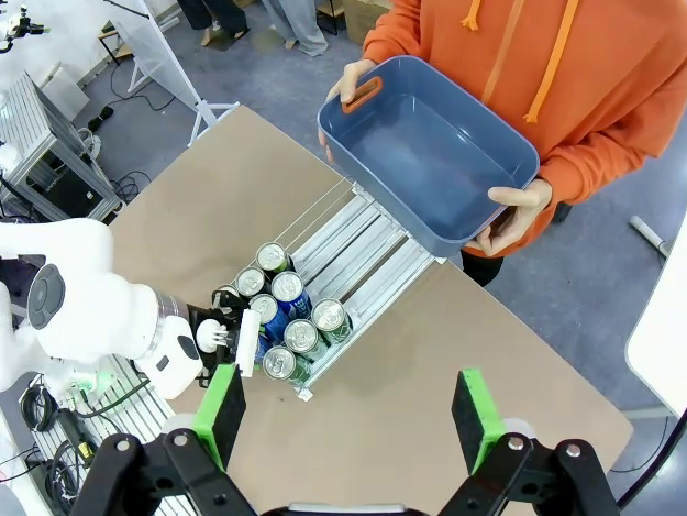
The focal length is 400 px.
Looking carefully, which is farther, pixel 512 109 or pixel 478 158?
pixel 478 158

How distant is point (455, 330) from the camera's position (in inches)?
27.60

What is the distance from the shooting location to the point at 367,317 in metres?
0.723

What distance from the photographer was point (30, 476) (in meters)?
0.737

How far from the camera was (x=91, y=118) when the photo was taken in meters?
2.352

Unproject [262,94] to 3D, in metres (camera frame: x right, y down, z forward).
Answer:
(-0.478, -0.968, 2.165)

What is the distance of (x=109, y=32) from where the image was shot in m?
2.122

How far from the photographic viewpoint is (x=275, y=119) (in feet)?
6.813

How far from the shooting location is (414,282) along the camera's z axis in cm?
74.3

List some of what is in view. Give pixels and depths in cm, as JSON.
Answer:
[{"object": "dispenser", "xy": [365, 256], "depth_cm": 76.8}]

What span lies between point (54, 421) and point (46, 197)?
136.7 cm

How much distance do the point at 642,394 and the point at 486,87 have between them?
1672 mm

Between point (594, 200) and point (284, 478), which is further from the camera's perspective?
point (594, 200)

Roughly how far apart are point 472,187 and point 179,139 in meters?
2.020

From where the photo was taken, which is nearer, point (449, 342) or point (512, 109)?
point (512, 109)

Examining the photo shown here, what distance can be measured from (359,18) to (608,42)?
2.035 m

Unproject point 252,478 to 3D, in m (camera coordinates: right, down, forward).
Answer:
(-0.169, 0.407, 0.641)

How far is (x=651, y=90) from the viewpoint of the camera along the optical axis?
359mm
